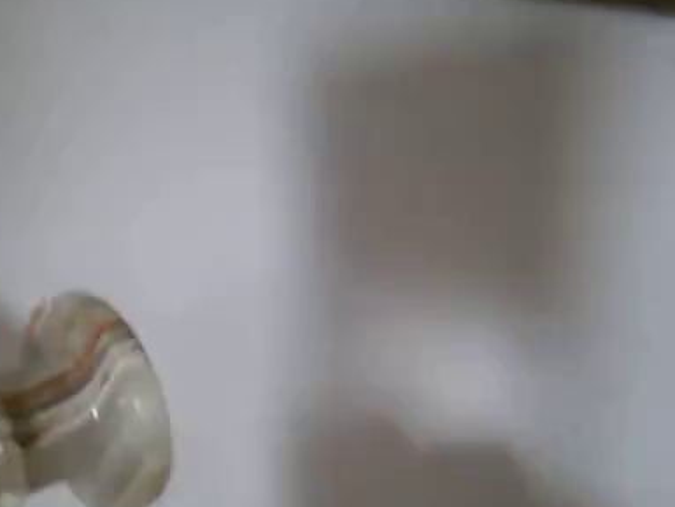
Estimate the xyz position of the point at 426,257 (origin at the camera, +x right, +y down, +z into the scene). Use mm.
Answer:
(15, 1, 102)

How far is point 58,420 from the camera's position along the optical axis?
15.1cm

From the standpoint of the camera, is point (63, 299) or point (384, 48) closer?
point (384, 48)

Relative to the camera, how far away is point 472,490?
0.335 ft

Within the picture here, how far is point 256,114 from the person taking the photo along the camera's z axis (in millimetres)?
122

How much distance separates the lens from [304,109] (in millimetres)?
114

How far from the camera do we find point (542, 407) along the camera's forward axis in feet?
0.30

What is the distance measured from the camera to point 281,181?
0.394ft

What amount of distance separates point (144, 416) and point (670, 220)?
12.9 cm

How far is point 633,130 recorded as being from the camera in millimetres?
81

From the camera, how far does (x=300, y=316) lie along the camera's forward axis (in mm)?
122

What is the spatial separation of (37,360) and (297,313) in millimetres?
97

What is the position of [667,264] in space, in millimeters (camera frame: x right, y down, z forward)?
(41, 2, 81)

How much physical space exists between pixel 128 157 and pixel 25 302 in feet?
0.29

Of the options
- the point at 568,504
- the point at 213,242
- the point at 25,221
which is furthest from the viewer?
the point at 25,221

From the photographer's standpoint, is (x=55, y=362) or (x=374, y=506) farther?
(x=55, y=362)

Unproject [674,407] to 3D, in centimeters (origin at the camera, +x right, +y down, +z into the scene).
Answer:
(4.4, 2.0, 8.2)

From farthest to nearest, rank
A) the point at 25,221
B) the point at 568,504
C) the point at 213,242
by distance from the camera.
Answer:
the point at 25,221, the point at 213,242, the point at 568,504

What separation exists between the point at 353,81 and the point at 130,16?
0.224 feet

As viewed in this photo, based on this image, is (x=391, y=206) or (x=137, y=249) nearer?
(x=391, y=206)

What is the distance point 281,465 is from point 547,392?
6.5cm

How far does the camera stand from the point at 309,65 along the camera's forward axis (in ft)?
0.37
